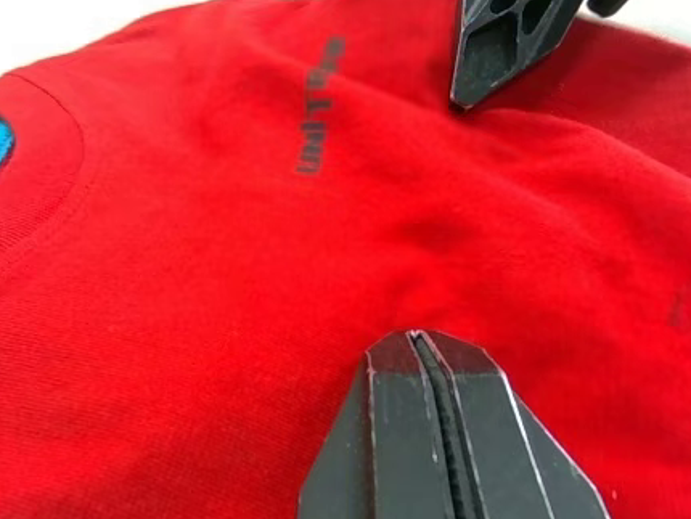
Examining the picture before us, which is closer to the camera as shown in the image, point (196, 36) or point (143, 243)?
point (143, 243)

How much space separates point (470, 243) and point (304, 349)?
37mm

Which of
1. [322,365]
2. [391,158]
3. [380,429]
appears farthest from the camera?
[391,158]

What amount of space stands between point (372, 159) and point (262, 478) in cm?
7.4

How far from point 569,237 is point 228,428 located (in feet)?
0.224

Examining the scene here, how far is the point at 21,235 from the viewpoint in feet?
0.380

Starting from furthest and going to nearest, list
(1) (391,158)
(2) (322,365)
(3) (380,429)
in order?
(1) (391,158) → (2) (322,365) → (3) (380,429)

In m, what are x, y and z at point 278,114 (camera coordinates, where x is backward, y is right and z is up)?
(-0.152, -0.016, 0.034)

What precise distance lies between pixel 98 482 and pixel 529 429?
56 millimetres

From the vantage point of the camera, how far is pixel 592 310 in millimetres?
103

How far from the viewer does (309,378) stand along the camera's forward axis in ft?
0.313

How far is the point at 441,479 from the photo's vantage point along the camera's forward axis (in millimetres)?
61

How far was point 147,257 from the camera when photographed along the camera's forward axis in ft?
0.375

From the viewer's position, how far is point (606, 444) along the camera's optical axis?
8.7cm

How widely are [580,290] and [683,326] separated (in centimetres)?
1.7

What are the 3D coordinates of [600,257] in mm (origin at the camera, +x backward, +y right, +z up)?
(-112, 45, 0)

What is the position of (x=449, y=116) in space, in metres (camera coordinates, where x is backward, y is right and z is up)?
(-0.151, 0.024, 0.033)

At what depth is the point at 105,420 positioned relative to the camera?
89 millimetres

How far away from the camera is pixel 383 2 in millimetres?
181

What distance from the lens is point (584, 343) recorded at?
3.86 inches

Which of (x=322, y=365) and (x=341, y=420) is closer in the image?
(x=341, y=420)

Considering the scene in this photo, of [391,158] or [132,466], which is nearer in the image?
[132,466]
